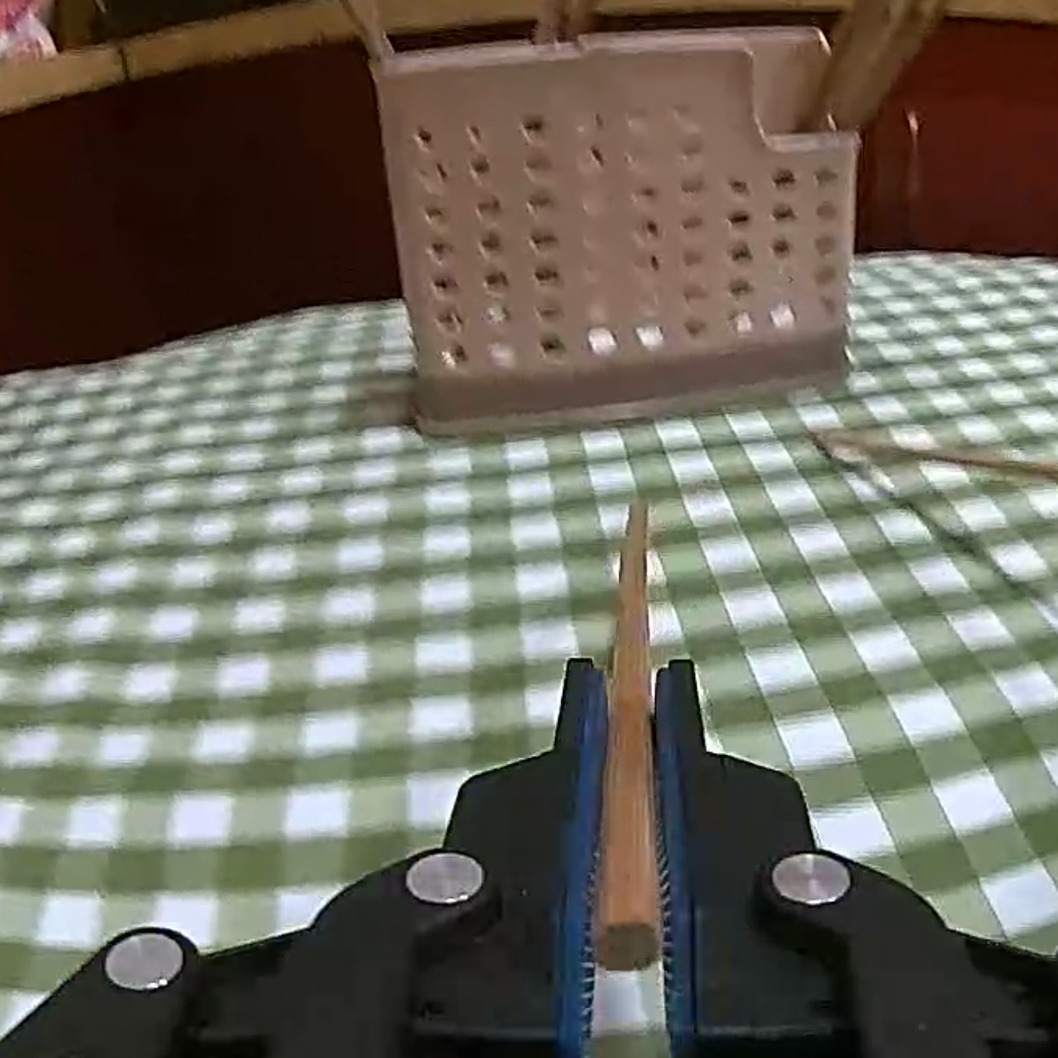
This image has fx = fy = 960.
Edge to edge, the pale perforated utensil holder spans 0.18 m.
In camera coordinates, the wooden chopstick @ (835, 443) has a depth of 0.35 m.
